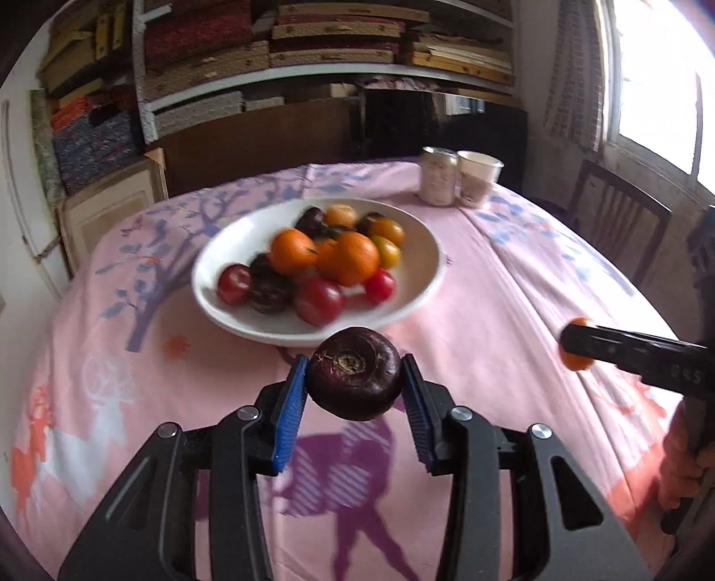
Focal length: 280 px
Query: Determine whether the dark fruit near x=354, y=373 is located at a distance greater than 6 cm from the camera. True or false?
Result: true
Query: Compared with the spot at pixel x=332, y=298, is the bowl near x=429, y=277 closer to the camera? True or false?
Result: false
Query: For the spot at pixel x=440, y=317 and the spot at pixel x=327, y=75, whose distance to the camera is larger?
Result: spot at pixel x=327, y=75
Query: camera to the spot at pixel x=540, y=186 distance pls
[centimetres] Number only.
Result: 121.6
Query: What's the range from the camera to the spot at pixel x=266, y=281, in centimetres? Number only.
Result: 23.4
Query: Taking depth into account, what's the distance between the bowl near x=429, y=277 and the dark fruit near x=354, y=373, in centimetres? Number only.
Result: 15.7
